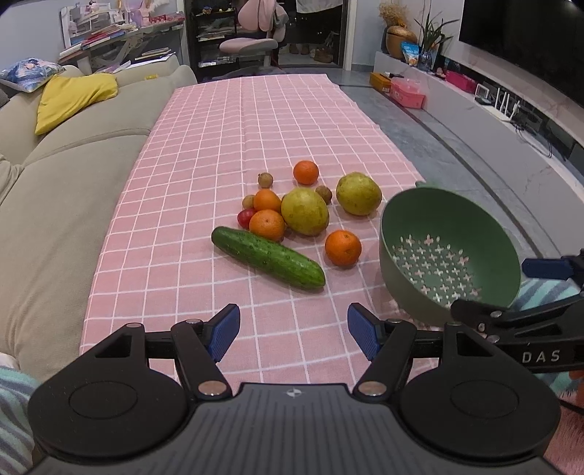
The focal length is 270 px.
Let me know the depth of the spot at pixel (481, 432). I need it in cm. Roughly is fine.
4 centimeters from the camera.
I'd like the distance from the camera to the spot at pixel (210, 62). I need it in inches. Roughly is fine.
Roughly 85 inches from the viewpoint.
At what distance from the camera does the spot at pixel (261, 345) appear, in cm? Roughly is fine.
Maybe 28 centimeters.
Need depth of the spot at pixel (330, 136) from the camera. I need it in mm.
Roughly 584 millimeters.
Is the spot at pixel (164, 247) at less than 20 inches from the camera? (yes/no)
Yes
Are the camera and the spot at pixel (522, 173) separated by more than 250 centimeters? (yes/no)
No
